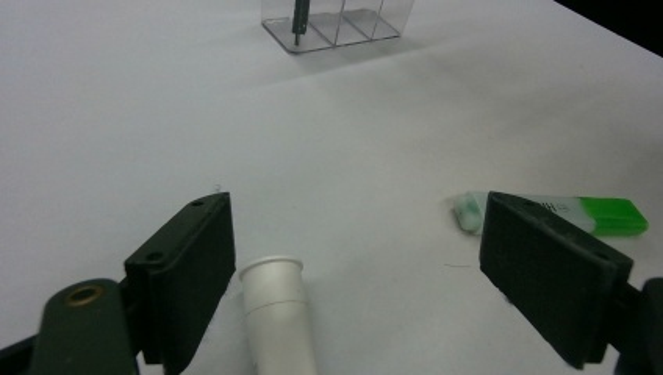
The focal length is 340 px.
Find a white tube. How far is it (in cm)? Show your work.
Pixel: (277, 313)
Opposite edges: (246, 321), (308, 313)
Size in pixels = √((308 − 246)² + (321 − 313)²) = 63 px
Actual size ≈ 2.3 cm
Depth = focal length × actual size ÷ size in pixels = 340 × 2.3 ÷ 63 = 12.4 cm
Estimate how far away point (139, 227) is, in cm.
15.5
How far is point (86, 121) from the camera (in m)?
0.19
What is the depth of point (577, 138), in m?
0.28
